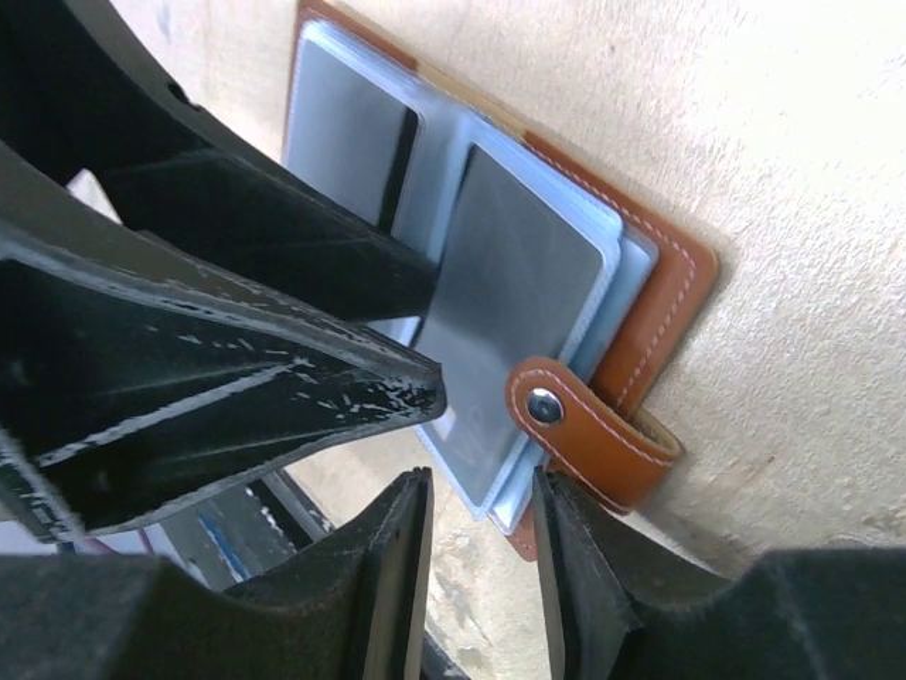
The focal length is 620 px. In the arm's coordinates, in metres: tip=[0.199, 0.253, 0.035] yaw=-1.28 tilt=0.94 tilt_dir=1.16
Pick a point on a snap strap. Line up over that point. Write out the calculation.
Snap strap: pixel (575, 425)
Spot straight below the gripper: (524, 441)
Error right in the image ≈ 0.021 m
Error up in the image ≈ 0.012 m
Image right, in the arm's axes = (cos(yaw), sin(yaw)) = (cos(-1.28), sin(-1.28)) = (0.287, -0.958)
Image up, in the arm's axes = (-sin(yaw), cos(yaw)) = (0.958, 0.287)
Move = error right × image right + error up × image up = 0.021 × (0.287, -0.958) + 0.012 × (0.958, 0.287) = (0.018, -0.017) m
New position = tip + move = (0.199, 0.253) + (0.018, -0.017) = (0.217, 0.236) m
Distance to move = √(0.018² + (-0.017)²) = 0.025 m
Lined up already (within 0.02 m)? 0.025 ≥ 0.02, so no
